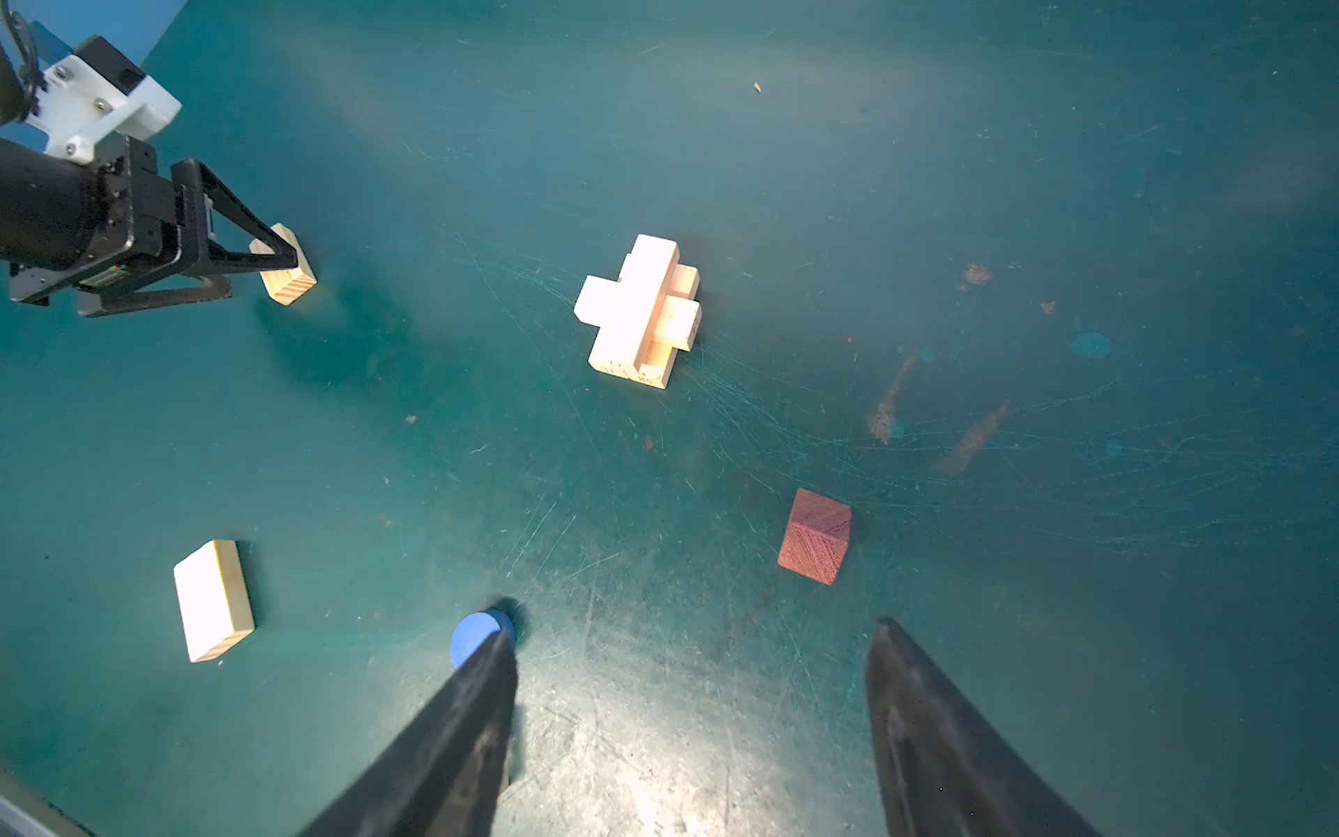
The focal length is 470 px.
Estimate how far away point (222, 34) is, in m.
0.502
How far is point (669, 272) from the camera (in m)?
0.275
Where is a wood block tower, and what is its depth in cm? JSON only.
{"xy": [642, 311], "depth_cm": 26.4}
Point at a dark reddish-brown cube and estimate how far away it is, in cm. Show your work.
Location: (814, 536)
Edges: (804, 575), (829, 499)
Apparent size = √((829 − 804)² + (575 − 499)²) = 80 px
Actual size ≈ 4.0 cm
Distance = focal length × actual size / apparent size = 470 × 4.0 / 80 = 23.5 cm
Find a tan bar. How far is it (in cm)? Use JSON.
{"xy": [290, 280], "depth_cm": 35.3}
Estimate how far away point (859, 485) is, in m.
0.258
